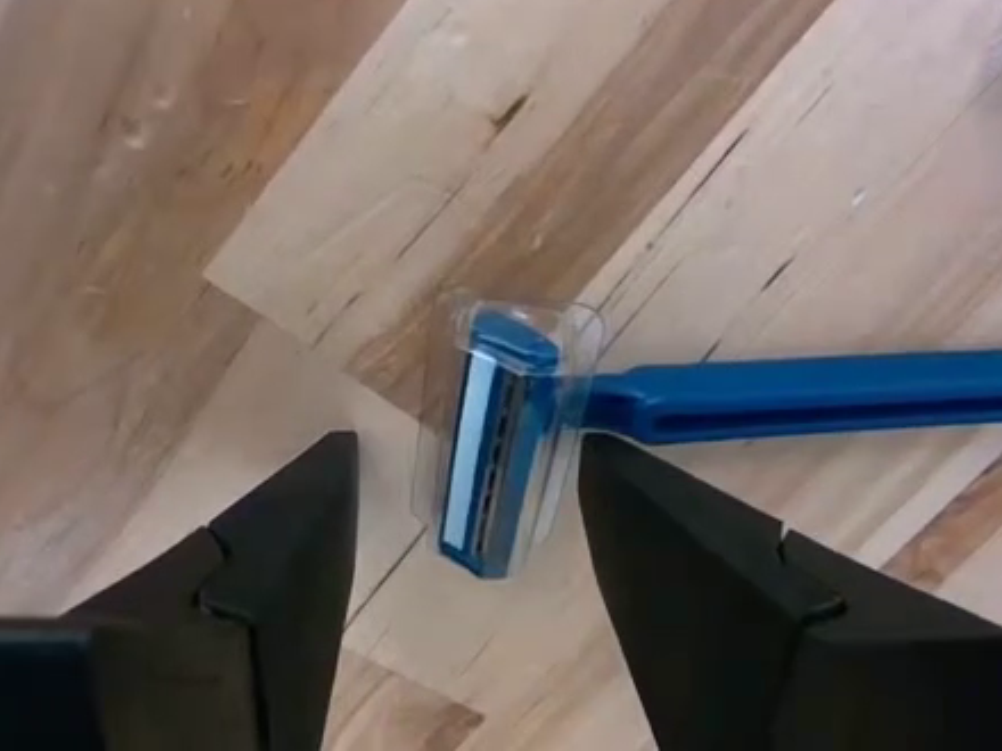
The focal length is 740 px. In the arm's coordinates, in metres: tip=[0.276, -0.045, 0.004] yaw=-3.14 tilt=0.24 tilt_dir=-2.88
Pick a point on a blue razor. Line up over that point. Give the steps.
Blue razor: at (493, 444)
Spot straight below the gripper: (469, 477)
Offset right in the image ≈ -0.001 m
Offset up in the image ≈ 0.010 m
Image right, in the arm's axes = (cos(yaw), sin(yaw)) = (cos(-3.14), sin(-3.14)) = (-1.000, -0.002)
Image up, in the arm's axes = (-sin(yaw), cos(yaw)) = (0.002, -1.000)
Move = offset right × image right + offset up × image up = -0.001 × (-1.000, -0.002) + 0.010 × (0.002, -1.000) = (0.001, -0.010) m
Goal = tip + move = (0.276, -0.045) + (0.001, -0.010) = (0.277, -0.055) m
Length of the move = √(0.001² + (-0.010)²) = 0.010 m
Already lined up (within 0.02 m)? 0.010 < 0.02, so yes
